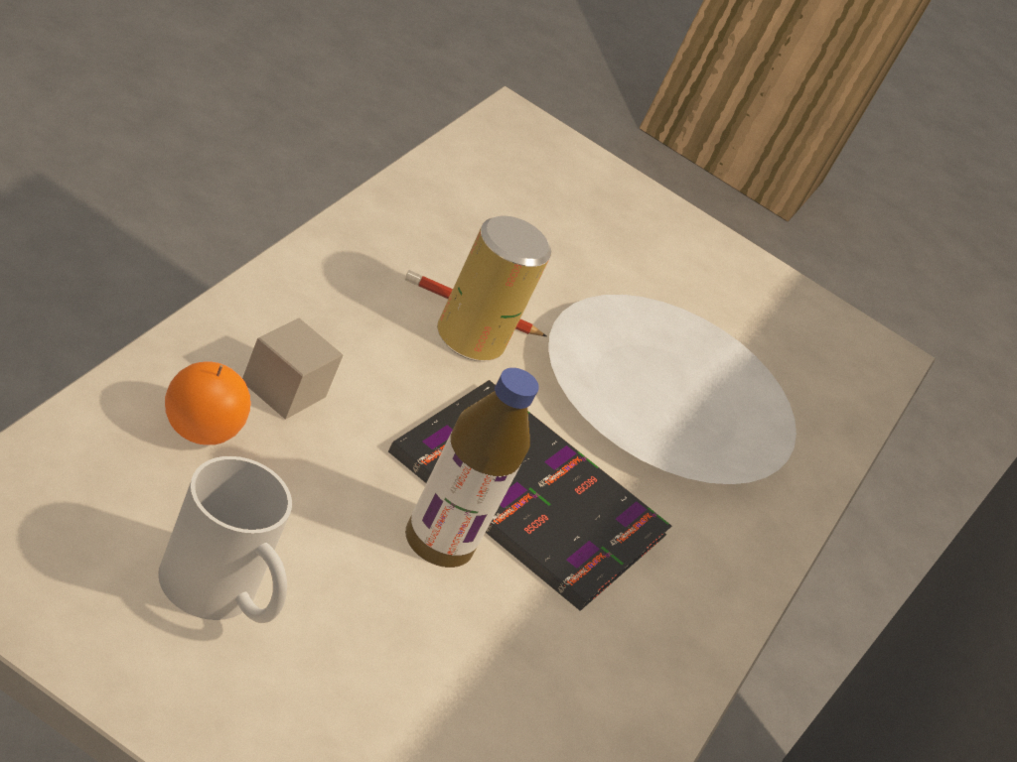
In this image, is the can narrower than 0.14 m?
Yes
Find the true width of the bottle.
0.06 m
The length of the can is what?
0.13 m
